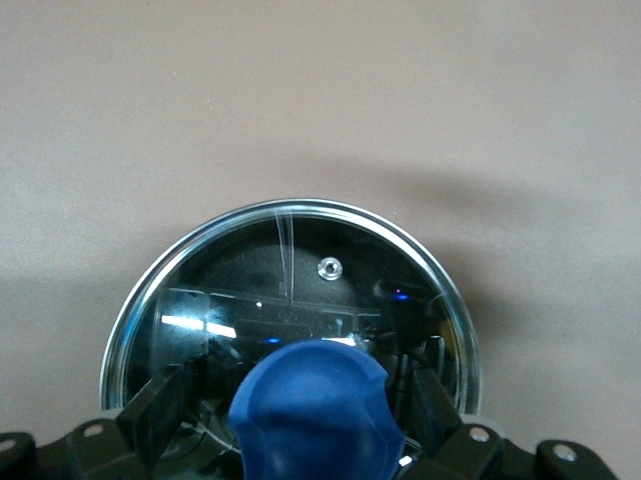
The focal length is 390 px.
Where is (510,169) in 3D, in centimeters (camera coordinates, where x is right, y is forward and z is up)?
(14.1, 29.3, 5.7)

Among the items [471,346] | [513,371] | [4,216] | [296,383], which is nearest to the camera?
[296,383]

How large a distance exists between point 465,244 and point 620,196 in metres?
0.140

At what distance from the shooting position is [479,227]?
0.936ft

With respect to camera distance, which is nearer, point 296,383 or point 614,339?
point 296,383

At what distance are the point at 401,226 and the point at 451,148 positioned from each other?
0.234ft

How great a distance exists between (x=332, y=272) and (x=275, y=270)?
28mm

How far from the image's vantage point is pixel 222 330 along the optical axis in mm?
188

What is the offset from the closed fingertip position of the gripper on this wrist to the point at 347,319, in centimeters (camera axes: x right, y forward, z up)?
(2.2, 3.1, 2.4)

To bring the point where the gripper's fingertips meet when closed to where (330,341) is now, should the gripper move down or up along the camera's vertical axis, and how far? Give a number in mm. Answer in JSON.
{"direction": "up", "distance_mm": 28}

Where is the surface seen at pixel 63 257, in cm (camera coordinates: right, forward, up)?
(-16.3, 24.1, -0.8)

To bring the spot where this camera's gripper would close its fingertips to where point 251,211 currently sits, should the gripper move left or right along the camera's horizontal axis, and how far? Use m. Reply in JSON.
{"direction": "left", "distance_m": 0.023}

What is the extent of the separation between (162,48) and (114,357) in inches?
8.04

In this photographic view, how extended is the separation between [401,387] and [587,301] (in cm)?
20.5

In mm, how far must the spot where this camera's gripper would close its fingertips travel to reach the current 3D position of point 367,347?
44

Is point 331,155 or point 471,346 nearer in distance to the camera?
point 471,346

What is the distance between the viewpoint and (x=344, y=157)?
273 mm

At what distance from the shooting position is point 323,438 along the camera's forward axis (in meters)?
0.130

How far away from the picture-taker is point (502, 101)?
0.970 ft

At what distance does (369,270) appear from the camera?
0.636 ft

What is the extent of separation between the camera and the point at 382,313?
0.194 metres

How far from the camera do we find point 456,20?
0.295 metres

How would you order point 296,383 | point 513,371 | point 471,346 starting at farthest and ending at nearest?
point 513,371 > point 471,346 > point 296,383

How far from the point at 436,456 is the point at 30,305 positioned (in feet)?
0.830

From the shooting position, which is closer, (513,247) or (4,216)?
(4,216)

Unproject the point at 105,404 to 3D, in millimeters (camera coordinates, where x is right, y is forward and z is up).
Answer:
(-94, 166, -69)

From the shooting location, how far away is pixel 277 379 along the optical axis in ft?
0.428
